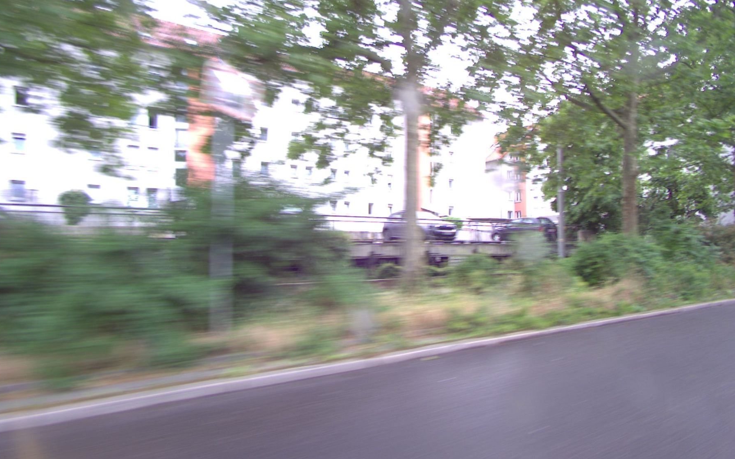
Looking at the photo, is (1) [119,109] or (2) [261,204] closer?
(2) [261,204]

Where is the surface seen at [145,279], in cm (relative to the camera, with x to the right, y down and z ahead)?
(-254, 55, 465)

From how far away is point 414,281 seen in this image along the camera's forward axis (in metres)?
7.05

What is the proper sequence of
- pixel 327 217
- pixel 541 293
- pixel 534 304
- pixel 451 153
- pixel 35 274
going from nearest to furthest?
pixel 35 274, pixel 327 217, pixel 534 304, pixel 541 293, pixel 451 153

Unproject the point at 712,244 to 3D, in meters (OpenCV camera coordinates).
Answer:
(10.77, 0.45, 12.51)

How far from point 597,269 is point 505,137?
3860 millimetres

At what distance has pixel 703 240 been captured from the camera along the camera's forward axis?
1370 cm

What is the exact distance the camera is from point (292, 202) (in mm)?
5074

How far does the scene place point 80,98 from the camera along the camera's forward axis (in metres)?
5.45

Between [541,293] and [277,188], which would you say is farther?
[541,293]

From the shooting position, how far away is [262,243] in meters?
4.84

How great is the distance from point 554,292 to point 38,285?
7.80m

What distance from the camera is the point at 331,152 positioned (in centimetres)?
1004

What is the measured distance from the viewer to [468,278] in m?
7.14

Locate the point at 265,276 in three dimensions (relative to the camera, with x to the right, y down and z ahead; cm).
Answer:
(-144, 63, 571)

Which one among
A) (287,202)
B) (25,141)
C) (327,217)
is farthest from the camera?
(25,141)

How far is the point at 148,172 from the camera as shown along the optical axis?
27.2 metres

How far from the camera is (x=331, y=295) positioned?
19.0ft

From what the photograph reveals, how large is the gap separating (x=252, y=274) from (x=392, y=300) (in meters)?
2.60

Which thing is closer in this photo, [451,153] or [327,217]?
[327,217]

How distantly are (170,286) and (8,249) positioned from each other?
4.86 feet

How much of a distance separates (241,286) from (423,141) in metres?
7.12

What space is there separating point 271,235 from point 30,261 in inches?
88.9
